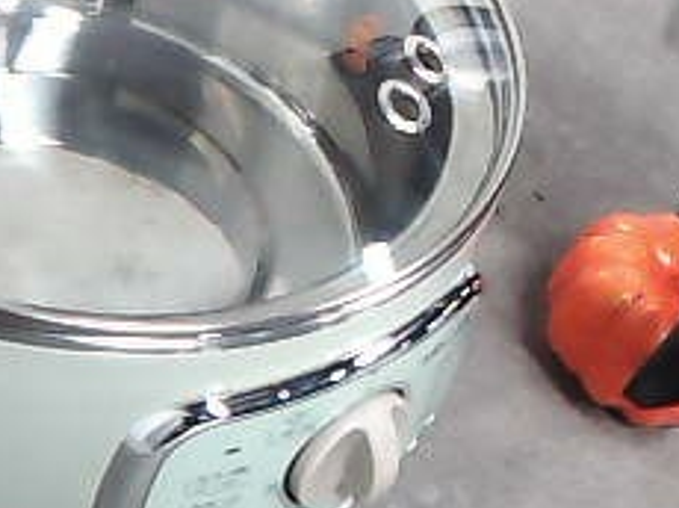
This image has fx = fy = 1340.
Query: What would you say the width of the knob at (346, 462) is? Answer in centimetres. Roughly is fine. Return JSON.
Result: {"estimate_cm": 4}
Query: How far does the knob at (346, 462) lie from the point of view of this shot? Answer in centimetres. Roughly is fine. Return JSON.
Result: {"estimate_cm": 35}
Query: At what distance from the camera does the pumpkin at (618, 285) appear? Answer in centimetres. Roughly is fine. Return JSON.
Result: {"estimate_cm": 48}
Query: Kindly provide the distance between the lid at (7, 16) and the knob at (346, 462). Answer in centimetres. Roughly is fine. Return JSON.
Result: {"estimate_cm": 21}
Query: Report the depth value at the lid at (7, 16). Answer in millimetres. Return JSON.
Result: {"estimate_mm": 450}
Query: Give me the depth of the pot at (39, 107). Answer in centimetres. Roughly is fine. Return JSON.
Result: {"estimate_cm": 48}
